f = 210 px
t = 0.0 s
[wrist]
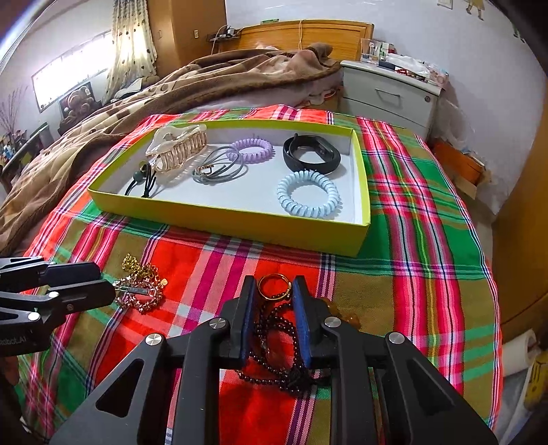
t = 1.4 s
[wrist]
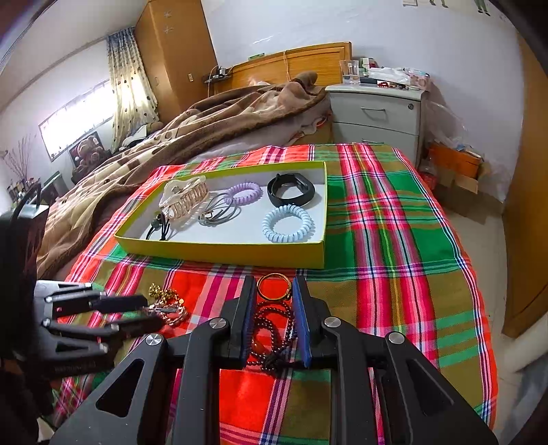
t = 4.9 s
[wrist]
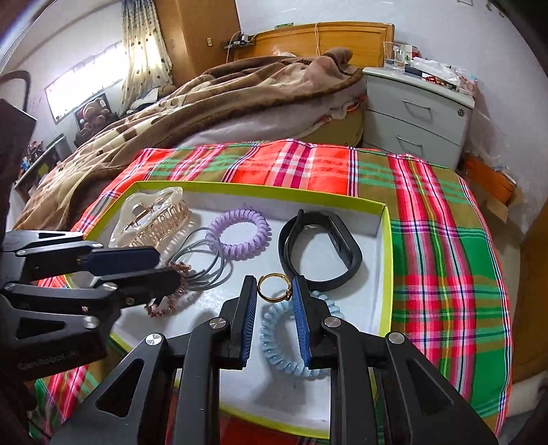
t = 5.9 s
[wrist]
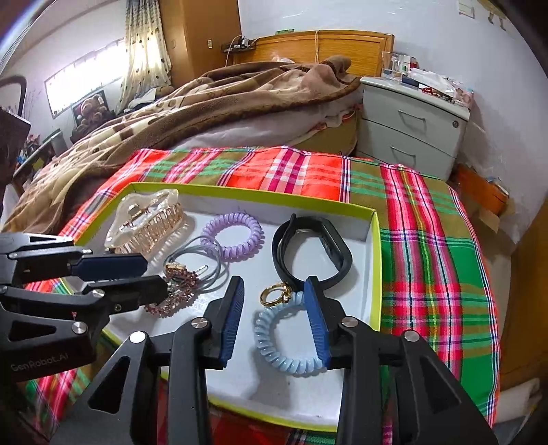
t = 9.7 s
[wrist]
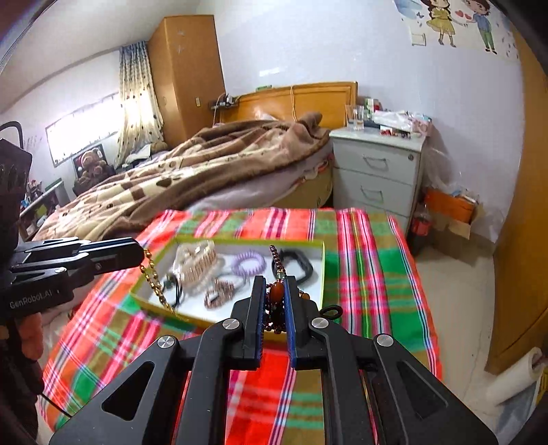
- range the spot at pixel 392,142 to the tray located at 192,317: 83 cm
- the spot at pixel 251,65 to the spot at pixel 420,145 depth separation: 87 cm
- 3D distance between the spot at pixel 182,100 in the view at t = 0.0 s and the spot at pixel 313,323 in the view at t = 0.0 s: 62 cm
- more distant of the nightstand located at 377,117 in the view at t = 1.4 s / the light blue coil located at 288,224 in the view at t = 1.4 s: the nightstand
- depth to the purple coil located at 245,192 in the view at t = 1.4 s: 30 cm
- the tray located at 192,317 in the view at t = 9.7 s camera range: 22 cm
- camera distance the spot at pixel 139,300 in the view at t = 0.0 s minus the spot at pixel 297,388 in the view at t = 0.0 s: 4 cm
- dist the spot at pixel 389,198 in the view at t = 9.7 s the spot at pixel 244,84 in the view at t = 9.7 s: 171 cm
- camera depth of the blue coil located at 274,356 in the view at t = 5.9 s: 11 cm
